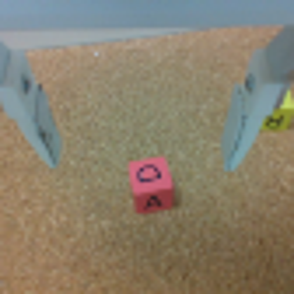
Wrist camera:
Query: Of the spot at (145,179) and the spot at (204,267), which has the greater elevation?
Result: The spot at (145,179)
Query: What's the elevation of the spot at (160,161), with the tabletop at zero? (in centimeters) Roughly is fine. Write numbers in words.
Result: Three centimetres
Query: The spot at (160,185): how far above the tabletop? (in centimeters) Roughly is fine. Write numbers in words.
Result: Three centimetres
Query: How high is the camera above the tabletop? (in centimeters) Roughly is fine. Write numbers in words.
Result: Thirty-one centimetres
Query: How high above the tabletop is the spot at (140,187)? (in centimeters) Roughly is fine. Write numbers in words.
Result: Three centimetres
